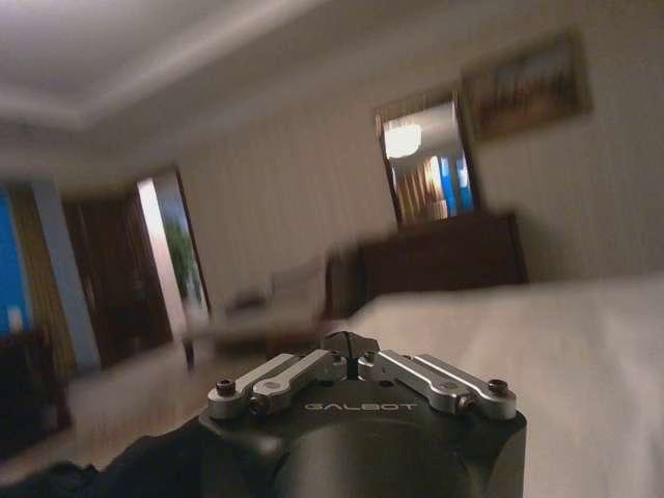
nearer the camera, the spot at x=393, y=22 or the spot at x=153, y=206:
the spot at x=393, y=22
range the spot at x=122, y=211 to the spot at x=153, y=206:
0.31 metres
sensor-to-spot at x=90, y=193 distance:
4.23 metres
further back: the spot at x=242, y=153 or the spot at x=307, y=53:
the spot at x=242, y=153
